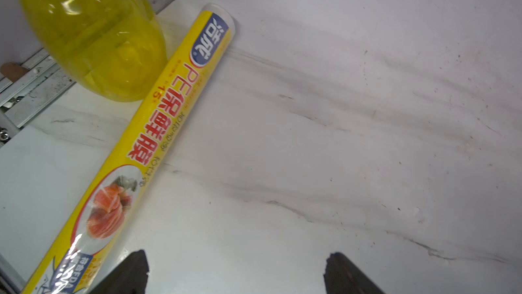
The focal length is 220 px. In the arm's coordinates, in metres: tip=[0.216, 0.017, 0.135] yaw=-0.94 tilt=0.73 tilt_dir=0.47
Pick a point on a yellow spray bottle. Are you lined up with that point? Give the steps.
Yellow spray bottle: pixel (90, 25)
Spot straight below the gripper: (223, 230)
Gap right in the picture ≈ -0.093 m
Gap up in the picture ≈ 0.127 m
Picture right, in the arm's axes = (cos(yaw), sin(yaw)) = (cos(-0.94), sin(-0.94)) = (0.590, -0.808)
Picture up, in the arm's axes = (-sin(yaw), cos(yaw)) = (0.808, 0.590)
Move = gap right · picture right + gap up · picture up = -0.093 · (0.590, -0.808) + 0.127 · (0.808, 0.590) = (0.048, 0.150) m
Goal = tip + move = (0.216, 0.017) + (0.048, 0.150) = (0.264, 0.167) m
Distance to move = √(0.048² + 0.150²) = 0.157 m
Lined up (within 0.02 m)? 0.157 ≥ 0.02, so no
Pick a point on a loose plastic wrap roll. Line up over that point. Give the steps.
Loose plastic wrap roll: pixel (141, 147)
Spot straight below the gripper: (223, 230)
Gap right in the picture ≈ -0.070 m
Gap up in the picture ≈ 0.065 m
Picture right, in the arm's axes = (cos(yaw), sin(yaw)) = (cos(-0.94), sin(-0.94)) = (0.590, -0.808)
Picture up, in the arm's axes = (-sin(yaw), cos(yaw)) = (0.808, 0.590)
Move = gap right · picture right + gap up · picture up = -0.070 · (0.590, -0.808) + 0.065 · (0.808, 0.590) = (0.011, 0.095) m
Goal = tip + move = (0.216, 0.017) + (0.011, 0.095) = (0.227, 0.112) m
Distance to move = √(0.011² + 0.095²) = 0.096 m
Already lined up (within 0.02 m)? 0.096 ≥ 0.02, so no
